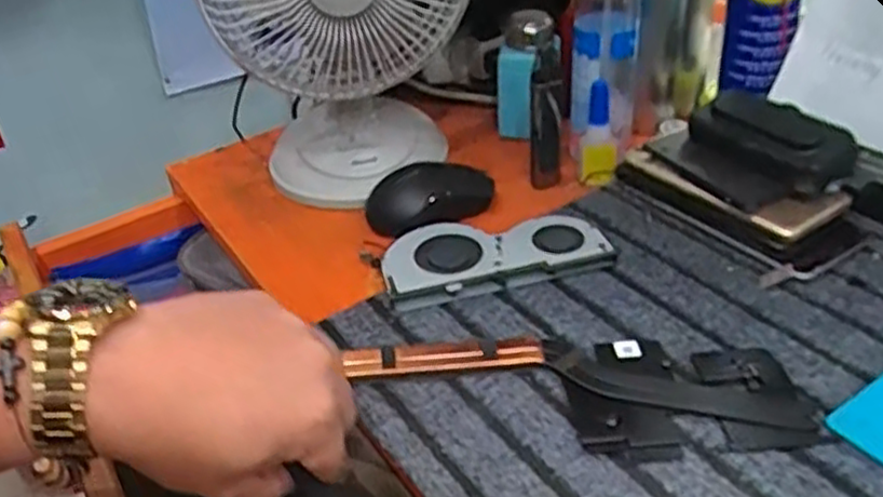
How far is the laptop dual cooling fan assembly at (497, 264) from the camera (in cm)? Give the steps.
Edge pixels: (381, 276), (597, 228)
Actual size ≈ 15.3 cm
Apparent size = sqrt((597 - 381)^2 + (276 - 228)^2) = 221 px
Focal length ≈ 760 px
Depth = focal length * actual size / apparent size = 760 * 15.3 / 221 = 52.6 cm
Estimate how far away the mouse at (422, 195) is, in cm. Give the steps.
Edge pixels: (364, 216), (494, 182)
Actual size ≈ 10.3 cm
Apparent size = sqrt((494 - 364)^2 + (216 - 182)^2) = 134 px
Depth = focal length * actual size / apparent size = 760 * 10.3 / 134 = 58.4 cm
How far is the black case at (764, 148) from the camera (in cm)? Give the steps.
Edge pixels: (700, 109), (851, 175)
Actual size ≈ 11.3 cm
Apparent size = sqrt((851 - 700)^2 + (175 - 109)^2) = 165 px
Depth = focal length * actual size / apparent size = 760 * 11.3 / 165 = 52.0 cm
